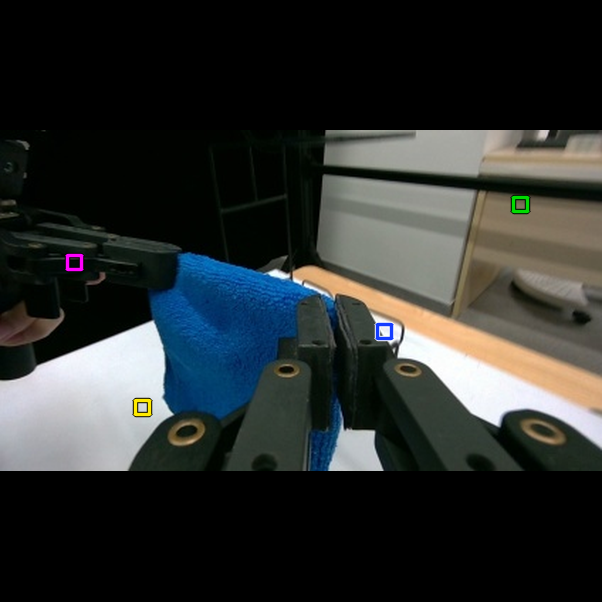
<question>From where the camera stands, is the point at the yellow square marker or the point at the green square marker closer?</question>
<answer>the point at the yellow square marker</answer>
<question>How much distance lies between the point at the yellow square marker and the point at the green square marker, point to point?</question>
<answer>139.2 centimeters</answer>
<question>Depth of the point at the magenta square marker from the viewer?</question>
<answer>16.6 centimeters</answer>
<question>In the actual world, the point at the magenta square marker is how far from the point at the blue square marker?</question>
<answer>39.0 centimeters</answer>
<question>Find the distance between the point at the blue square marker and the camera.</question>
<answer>46.0 centimeters</answer>
